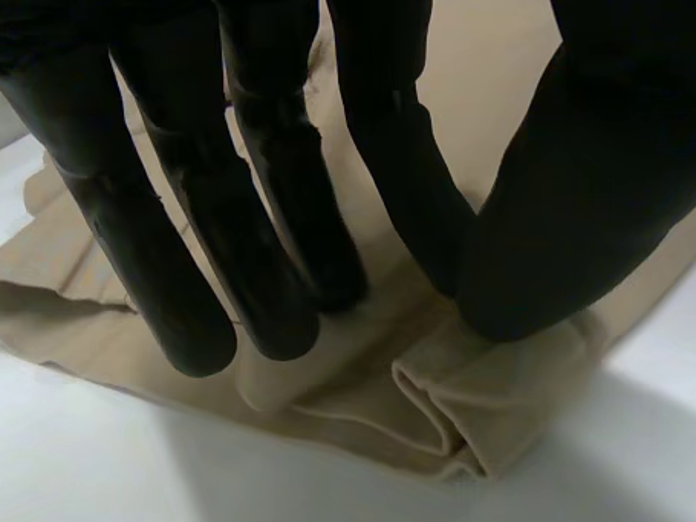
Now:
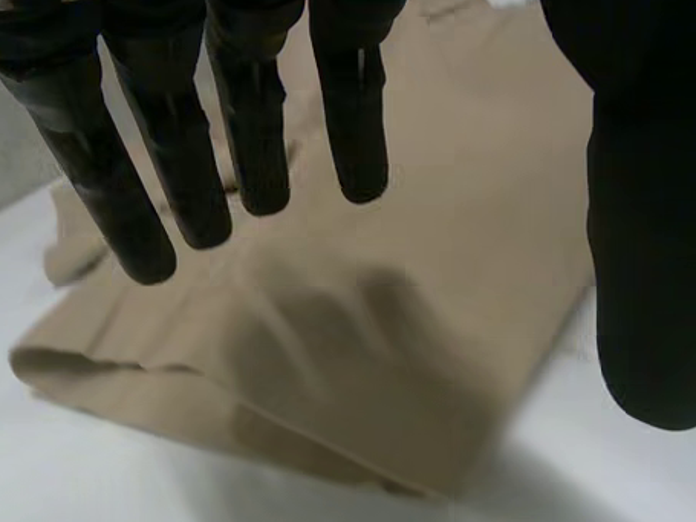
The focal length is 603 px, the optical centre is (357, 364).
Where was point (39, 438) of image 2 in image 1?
out of view
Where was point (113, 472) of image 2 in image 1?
[82, 447]
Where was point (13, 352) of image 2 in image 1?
out of view
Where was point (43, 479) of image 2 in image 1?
out of view
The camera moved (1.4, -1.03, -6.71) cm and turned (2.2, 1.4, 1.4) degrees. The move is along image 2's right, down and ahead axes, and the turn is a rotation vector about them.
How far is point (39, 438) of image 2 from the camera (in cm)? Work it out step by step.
Match in image 1: out of view, so can't triangulate
Depth by eye ≈ 26.7 cm
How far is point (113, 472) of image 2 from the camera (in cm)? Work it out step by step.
Match in image 1: (82, 447)
Lens distortion: small
Without the rotation = (82, 447) rotated by (-2.2, -1.4, -1.4) degrees = (65, 479)
Parallax in x = 65 - 113 = -48 px
Pixels from centre = 65 - 357 = -292 px
Depth = (focal length · move right - pixels from centre · move ahead) / parallax = (603 · 1.4 - (-292) · (-6.71)) / (-48) = (844.2 - 1959.32) / (-48) = -1115.12 / (-48) = 23.2 cm
